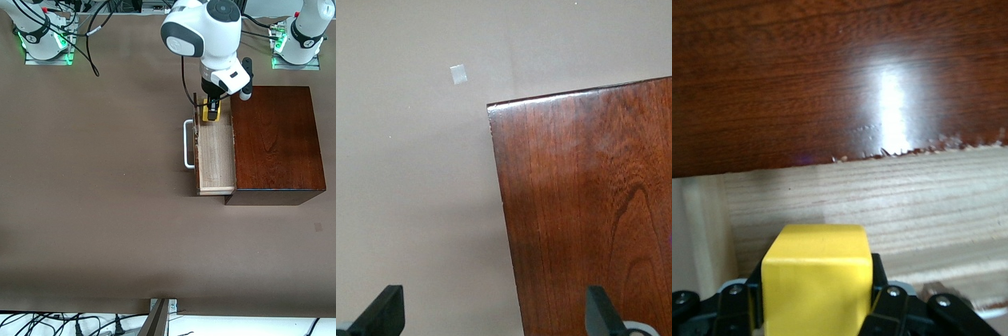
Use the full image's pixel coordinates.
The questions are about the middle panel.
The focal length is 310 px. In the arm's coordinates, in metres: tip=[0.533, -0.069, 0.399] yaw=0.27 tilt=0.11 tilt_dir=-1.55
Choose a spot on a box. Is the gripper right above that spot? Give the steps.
Box: pixel (616, 217)
Spot straight below the gripper: (509, 201)
Offset right in the picture ≈ 0.123 m
Offset up in the picture ≈ -0.021 m
Picture right, in the arm's axes = (cos(yaw), sin(yaw)) = (cos(0.27), sin(0.27)) = (0.964, 0.267)
Picture up, in the arm's axes = (-sin(yaw), cos(yaw)) = (-0.267, 0.964)
Move = offset right · picture right + offset up · picture up = 0.123 · (0.964, 0.267) + (-0.021) · (-0.267, 0.964) = (0.124, 0.013) m
New position = tip + move = (0.533, -0.069) + (0.124, 0.013) = (0.657, -0.056) m
Distance to move = √(0.124² + 0.013²) = 0.125 m
Lined up (within 0.02 m)? 0.125 ≥ 0.02, so no
